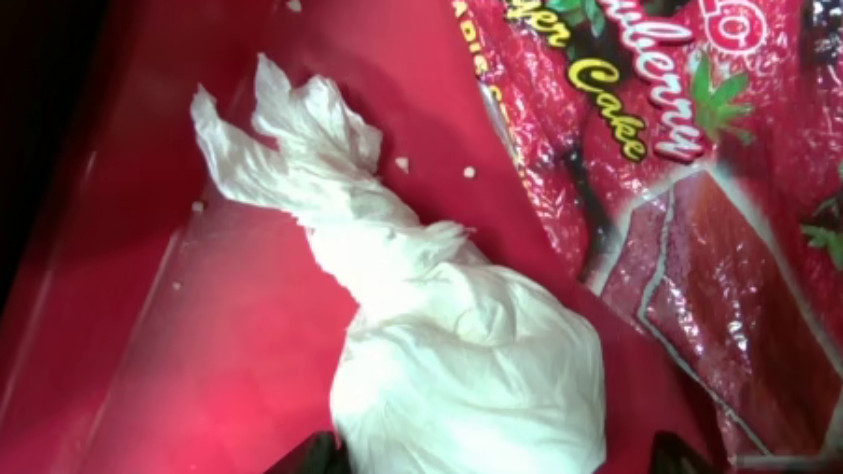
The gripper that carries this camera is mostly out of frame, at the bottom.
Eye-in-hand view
### Measure how far the red wrapper located at (653, 21) sits above or below the gripper's centerline in the wrist view.
up 0.063 m

### What's the lateral misalignment of the red tray located at (168, 349) relative to the jaws?
left 0.061 m

### Which side would I find the red wrapper located at (653, 21) on relative to my fingers, left or right?
right

### wrist camera vertical offset from the gripper axis to the red tray located at (168, 349)
up 0.006 m

